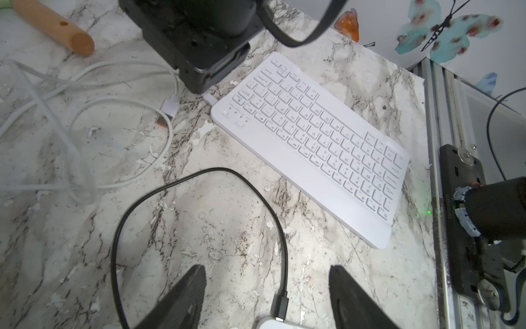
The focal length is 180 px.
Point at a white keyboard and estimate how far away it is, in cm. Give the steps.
Location: (346, 165)
Edges: (240, 82), (397, 204)
Apparent size = sqrt((397 - 240)**2 + (204 - 82)**2) = 199 px
Physical size ~ 24.9 cm
Distance from the camera = focal length * physical size / apparent size = 180 * 24.9 / 199 = 22.5 cm
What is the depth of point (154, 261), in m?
0.156
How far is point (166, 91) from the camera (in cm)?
21.5
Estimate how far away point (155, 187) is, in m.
0.177
